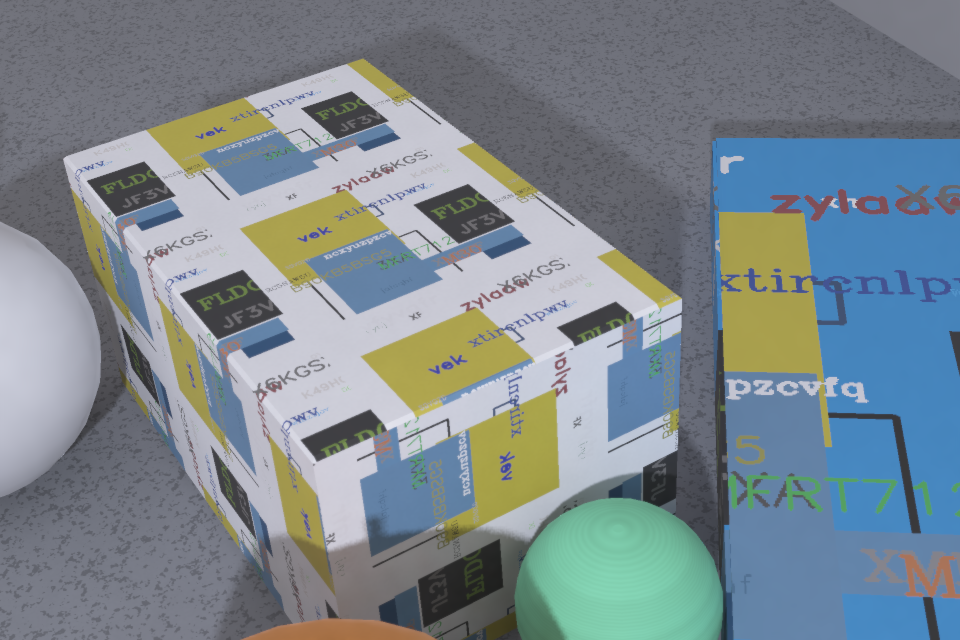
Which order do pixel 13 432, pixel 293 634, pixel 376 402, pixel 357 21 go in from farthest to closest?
1. pixel 357 21
2. pixel 13 432
3. pixel 376 402
4. pixel 293 634

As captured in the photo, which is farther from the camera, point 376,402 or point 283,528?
point 283,528

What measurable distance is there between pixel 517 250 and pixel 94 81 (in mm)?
272

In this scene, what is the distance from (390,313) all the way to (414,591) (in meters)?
0.05

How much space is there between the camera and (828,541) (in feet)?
0.94

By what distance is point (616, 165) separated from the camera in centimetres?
44.8

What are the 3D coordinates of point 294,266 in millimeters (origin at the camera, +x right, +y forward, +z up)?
(-37, 294, 11)

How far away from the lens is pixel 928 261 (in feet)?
1.18

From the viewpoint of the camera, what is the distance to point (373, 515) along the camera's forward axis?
262 millimetres

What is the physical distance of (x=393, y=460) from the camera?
25.8 centimetres

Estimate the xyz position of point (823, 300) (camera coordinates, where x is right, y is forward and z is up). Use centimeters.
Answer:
(8.2, 34.9, 0.5)

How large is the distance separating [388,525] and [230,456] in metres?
0.05

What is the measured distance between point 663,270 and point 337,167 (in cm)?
11.5

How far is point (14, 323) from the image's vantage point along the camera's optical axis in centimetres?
30.9

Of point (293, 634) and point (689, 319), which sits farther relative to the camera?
point (689, 319)

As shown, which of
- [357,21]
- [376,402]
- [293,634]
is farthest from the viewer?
[357,21]

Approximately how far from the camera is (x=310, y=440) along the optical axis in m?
0.25

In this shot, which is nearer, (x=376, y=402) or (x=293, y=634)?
(x=293, y=634)

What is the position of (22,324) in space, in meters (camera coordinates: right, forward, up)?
(-0.097, 0.310, -0.001)

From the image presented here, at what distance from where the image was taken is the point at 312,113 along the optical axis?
0.34m

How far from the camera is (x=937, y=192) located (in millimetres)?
384

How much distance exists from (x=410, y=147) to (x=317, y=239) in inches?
1.57

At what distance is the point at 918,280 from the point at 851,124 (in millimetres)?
118
